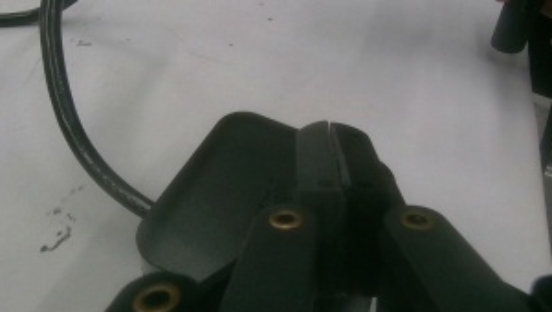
Comparing how far the surface at <323, 215> and the surface at <176, 79> are from the camera, the nearer is the surface at <323, 215>.
In this photo, of the surface at <222, 173> and the surface at <347, 200>, the one closer to the camera is the surface at <347, 200>.
Comparing how far the surface at <369, 100> and the surface at <400, 283> are from the camera, the farther is the surface at <369, 100>.
The surface at <389, 118> lies at roughly 234 millimeters from the camera.
Measured point to point, the surface at <347, 200> and the surface at <369, 100> are 174 millimeters apart.
